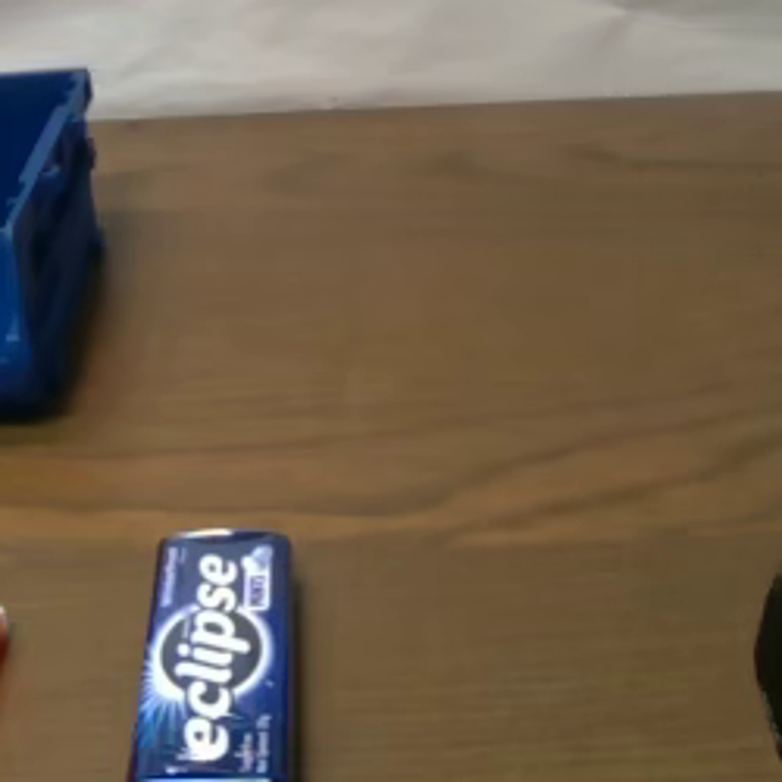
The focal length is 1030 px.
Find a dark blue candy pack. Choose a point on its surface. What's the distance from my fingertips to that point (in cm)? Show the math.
Where the fingertips would meet: pixel (285, 559), depth ≈ 9.9 cm
Dark blue candy pack: pixel (214, 717), depth ≈ 24.3 cm
Ahead = object depth - fingertip depth = 24.3 - 9.9 = 14.4 cm
Right of the fingertips ≈ -1.7 cm
Down from the fingertips ≈ 8.2 cm
Total distance = √(ahead² + right² + down²) = √(14.4² + (-1.7)² + 8.2²) = 16.7 cm
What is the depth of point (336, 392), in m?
0.389
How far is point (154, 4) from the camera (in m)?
0.570
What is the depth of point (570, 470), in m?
0.346
